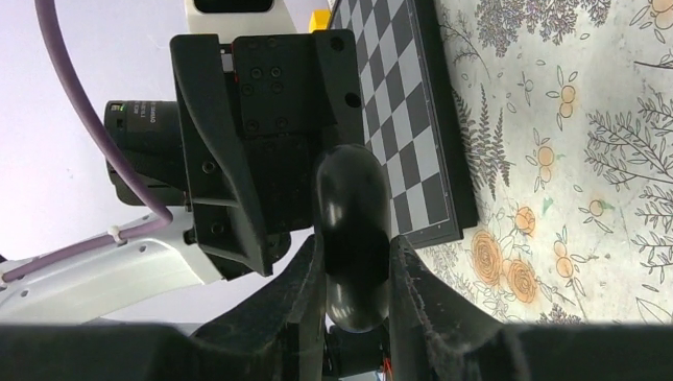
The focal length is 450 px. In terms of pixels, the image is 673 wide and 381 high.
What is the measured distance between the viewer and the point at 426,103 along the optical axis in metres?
0.336

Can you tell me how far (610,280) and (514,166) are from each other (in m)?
0.089

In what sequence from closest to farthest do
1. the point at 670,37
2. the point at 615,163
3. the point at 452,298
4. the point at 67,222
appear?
the point at 452,298 → the point at 670,37 → the point at 615,163 → the point at 67,222

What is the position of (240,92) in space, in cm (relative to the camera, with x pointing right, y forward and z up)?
(-4.7, 22.3, 4.8)

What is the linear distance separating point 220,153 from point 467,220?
0.629 ft

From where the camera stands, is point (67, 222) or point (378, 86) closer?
point (378, 86)

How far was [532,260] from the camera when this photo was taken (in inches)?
10.38

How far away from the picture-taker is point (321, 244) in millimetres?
132

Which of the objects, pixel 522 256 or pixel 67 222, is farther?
pixel 67 222

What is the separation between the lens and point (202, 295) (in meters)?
0.807

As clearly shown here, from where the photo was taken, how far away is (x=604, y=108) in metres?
0.199

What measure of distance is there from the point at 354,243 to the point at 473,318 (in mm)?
66

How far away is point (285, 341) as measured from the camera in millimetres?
72

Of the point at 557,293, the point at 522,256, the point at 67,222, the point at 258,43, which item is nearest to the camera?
the point at 258,43

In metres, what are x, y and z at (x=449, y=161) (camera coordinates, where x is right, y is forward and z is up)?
(0.081, 0.318, 0.021)

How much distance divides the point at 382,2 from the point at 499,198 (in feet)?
0.705

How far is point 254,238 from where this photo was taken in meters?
0.180

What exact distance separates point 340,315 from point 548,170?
155 mm

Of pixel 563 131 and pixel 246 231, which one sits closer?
pixel 246 231

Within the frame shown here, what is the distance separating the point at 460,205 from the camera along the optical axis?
12.33 inches

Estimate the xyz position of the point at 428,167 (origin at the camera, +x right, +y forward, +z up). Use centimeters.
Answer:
(7.1, 34.5, 1.8)

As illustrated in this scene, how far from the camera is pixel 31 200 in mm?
700
